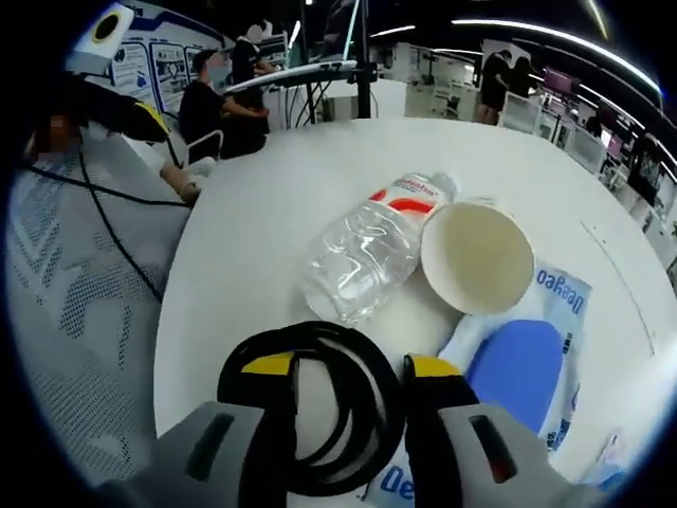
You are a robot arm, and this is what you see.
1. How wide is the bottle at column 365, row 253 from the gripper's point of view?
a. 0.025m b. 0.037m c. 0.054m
c.
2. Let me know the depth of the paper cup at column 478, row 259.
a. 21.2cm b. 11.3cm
b.
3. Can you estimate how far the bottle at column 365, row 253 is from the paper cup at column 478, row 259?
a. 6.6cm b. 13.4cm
a.
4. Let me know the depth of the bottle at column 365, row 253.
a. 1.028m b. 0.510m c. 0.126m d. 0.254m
c.
